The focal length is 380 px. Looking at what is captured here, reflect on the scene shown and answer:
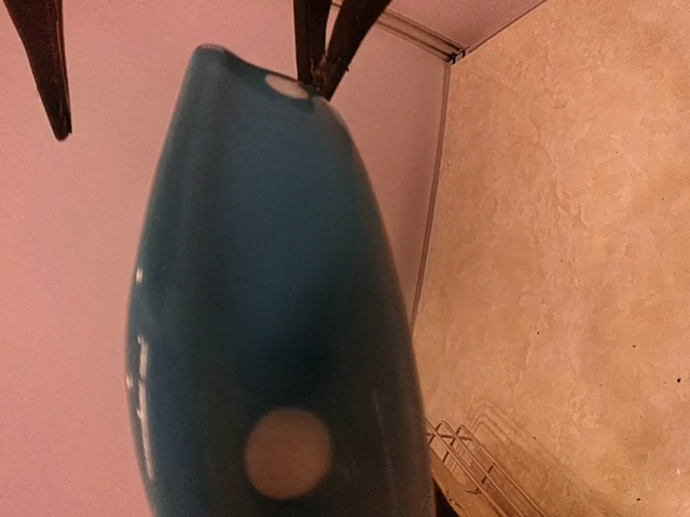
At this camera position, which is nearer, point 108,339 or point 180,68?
point 108,339

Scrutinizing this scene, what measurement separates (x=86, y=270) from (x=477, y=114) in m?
0.570

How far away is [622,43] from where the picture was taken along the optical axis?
0.877ft

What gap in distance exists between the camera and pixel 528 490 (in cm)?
28.0

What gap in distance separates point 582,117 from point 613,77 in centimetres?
5.7

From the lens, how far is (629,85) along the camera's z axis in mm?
262

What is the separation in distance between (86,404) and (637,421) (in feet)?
1.951

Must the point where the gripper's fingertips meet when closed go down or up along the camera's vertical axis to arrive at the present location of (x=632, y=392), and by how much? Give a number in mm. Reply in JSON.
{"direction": "down", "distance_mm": 51}

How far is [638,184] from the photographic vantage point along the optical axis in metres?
0.251

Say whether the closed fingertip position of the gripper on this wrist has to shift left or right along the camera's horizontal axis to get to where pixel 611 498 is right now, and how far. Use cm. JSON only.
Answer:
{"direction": "right", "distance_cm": 20.5}

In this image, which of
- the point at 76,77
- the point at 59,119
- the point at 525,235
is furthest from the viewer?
the point at 76,77

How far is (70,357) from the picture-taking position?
39.4 centimetres

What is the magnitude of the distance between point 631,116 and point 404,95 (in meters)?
0.400

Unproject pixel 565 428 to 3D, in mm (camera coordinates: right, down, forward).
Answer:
(190, 146, 269)

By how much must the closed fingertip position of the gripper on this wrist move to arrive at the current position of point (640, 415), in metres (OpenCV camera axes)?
(0.219, 0.066, 0.114)

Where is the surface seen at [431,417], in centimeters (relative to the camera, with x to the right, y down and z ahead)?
(10.8, 20.0, 44.6)

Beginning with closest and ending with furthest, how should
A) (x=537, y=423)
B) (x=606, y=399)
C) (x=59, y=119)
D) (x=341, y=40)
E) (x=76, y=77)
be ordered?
(x=59, y=119), (x=341, y=40), (x=606, y=399), (x=537, y=423), (x=76, y=77)

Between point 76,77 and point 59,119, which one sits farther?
point 76,77

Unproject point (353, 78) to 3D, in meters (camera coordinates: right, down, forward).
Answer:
(0.011, -0.289, 0.562)

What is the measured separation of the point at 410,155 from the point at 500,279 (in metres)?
0.280

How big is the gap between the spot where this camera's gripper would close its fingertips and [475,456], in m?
0.338

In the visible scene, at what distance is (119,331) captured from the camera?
16.62 inches

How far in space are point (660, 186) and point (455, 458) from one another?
1.151 feet

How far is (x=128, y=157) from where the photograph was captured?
1.432 feet

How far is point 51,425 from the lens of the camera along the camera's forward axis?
0.371m

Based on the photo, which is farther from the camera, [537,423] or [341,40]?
[537,423]

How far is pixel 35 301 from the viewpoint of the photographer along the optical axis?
37.9 cm
